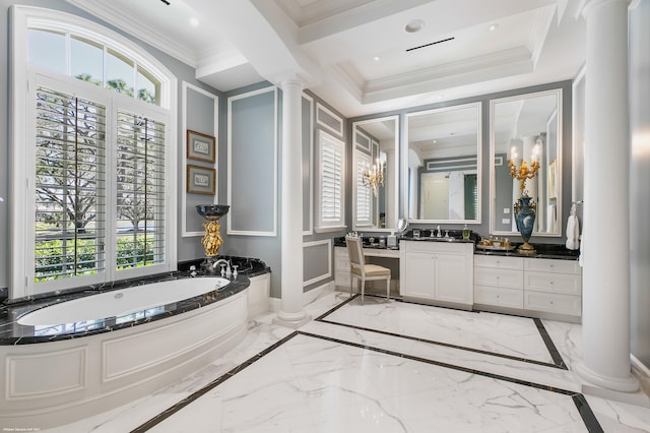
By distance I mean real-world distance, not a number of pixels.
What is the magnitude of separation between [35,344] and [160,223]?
6.51 feet

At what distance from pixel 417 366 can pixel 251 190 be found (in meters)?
2.90

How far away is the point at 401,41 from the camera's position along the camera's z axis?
3.00m

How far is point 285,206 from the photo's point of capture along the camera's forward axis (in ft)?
10.9

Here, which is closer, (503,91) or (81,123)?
(81,123)

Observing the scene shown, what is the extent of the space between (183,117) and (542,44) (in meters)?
4.14

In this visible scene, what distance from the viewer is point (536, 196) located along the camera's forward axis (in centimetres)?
392

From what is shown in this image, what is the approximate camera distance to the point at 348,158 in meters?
5.24

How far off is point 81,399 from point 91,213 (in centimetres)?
174

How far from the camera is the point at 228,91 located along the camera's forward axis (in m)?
4.22

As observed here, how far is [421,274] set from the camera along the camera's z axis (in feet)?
13.3

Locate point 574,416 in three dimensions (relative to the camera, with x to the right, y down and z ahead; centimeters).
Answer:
(155, 124, 182)

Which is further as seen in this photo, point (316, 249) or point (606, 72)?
point (316, 249)

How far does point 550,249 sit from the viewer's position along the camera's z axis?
3.76 meters

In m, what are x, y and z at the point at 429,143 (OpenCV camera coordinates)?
(1.66, -1.16, 4.65)

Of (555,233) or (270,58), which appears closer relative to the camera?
(270,58)

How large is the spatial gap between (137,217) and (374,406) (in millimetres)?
3029

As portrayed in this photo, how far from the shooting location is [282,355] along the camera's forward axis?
2.60m

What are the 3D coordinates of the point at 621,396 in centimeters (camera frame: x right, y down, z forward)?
(200, 122, 197)

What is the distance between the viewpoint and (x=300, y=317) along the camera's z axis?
3328 millimetres

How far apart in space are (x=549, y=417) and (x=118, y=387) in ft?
8.99

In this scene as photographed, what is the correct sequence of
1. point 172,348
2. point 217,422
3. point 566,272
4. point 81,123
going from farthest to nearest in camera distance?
point 566,272, point 81,123, point 172,348, point 217,422

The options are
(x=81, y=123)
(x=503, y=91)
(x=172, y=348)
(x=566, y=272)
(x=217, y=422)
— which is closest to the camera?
(x=217, y=422)
